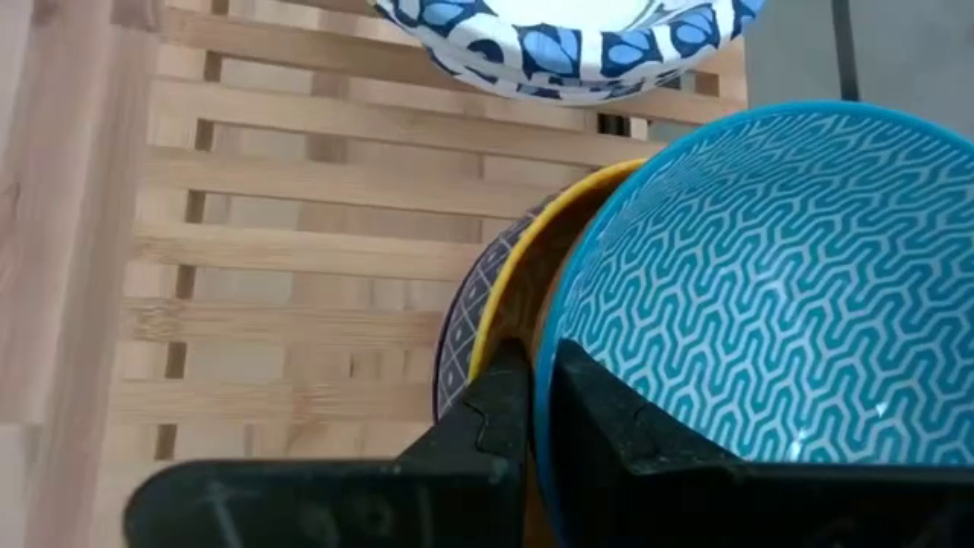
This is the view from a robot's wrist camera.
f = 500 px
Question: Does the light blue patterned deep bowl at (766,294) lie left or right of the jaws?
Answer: Right

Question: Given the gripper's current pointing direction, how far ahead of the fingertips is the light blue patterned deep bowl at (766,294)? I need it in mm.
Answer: 32 mm

